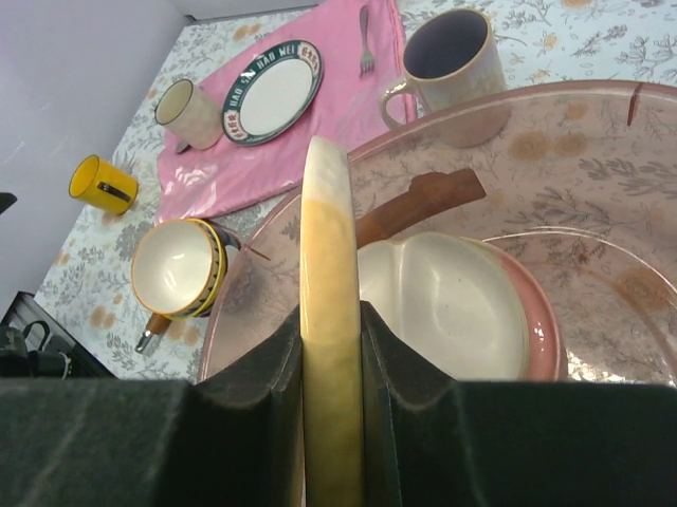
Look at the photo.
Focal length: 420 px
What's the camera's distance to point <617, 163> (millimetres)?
387 mm
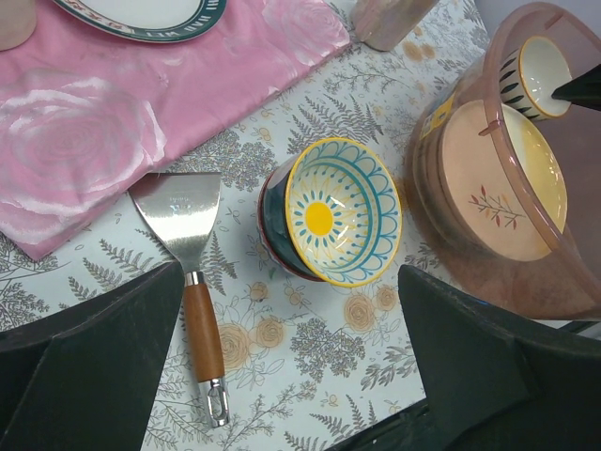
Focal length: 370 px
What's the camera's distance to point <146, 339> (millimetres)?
113 mm
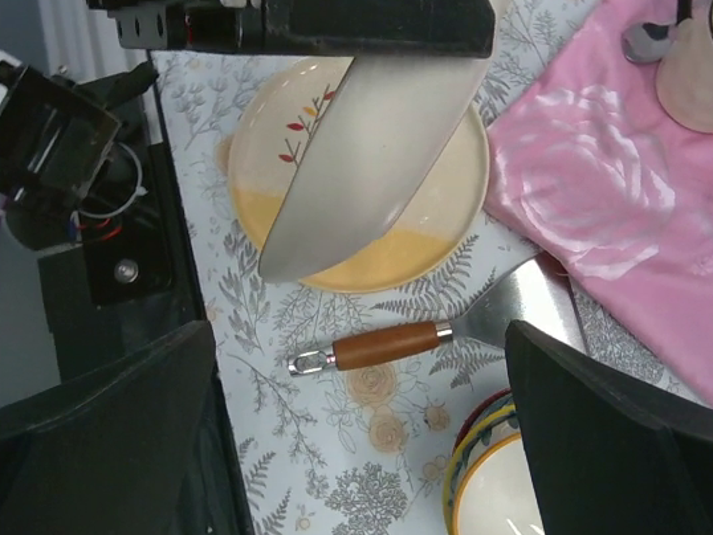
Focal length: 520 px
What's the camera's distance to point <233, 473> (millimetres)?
397 mm
